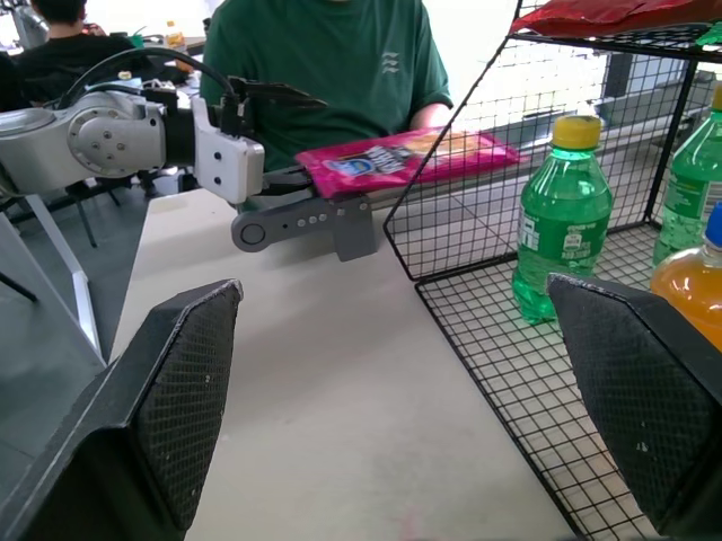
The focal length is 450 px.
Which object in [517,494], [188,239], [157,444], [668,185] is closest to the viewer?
[157,444]

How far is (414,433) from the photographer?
0.930ft

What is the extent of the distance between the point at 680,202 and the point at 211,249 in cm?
44.6

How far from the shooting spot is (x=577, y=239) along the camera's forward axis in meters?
0.296

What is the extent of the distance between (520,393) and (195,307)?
273 millimetres

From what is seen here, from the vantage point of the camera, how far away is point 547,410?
11.21 inches

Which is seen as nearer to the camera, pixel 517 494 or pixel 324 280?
pixel 517 494

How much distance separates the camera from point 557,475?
24.9 centimetres

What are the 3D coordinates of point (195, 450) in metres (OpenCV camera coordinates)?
(-0.025, 0.029, 0.071)

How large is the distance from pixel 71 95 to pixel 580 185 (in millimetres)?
370

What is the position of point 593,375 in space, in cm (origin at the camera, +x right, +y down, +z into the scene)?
(4.5, 2.1, 8.3)

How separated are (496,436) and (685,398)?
0.235 m

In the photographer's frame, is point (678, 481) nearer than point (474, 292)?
Yes

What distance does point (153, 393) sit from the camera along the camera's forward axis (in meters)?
0.060

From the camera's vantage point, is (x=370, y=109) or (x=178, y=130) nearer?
(x=178, y=130)

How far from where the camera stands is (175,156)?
0.349 metres

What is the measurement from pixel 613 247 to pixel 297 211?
0.997ft

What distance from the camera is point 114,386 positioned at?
0.198 feet

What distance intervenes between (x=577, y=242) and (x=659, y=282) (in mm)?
91

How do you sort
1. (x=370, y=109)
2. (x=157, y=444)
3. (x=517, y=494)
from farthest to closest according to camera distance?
(x=370, y=109)
(x=517, y=494)
(x=157, y=444)

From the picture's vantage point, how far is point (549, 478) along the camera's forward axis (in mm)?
248

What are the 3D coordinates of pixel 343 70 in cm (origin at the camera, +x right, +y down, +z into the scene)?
(-2.0, -37.4, 83.9)

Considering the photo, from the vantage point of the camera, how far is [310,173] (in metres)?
0.453
